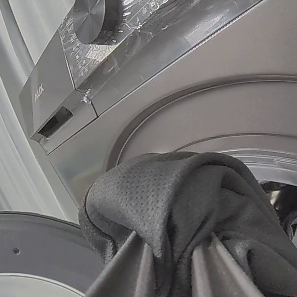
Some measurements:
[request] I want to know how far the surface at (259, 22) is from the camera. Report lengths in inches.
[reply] 5.3
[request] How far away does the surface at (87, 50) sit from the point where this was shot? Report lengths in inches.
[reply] 9.3
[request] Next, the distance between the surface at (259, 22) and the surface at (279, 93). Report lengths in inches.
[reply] 2.0
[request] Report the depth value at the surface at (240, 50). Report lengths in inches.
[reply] 6.0
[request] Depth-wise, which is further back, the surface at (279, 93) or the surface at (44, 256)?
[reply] surface at (44, 256)
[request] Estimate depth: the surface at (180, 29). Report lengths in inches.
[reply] 6.6
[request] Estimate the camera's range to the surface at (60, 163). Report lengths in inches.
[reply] 16.1
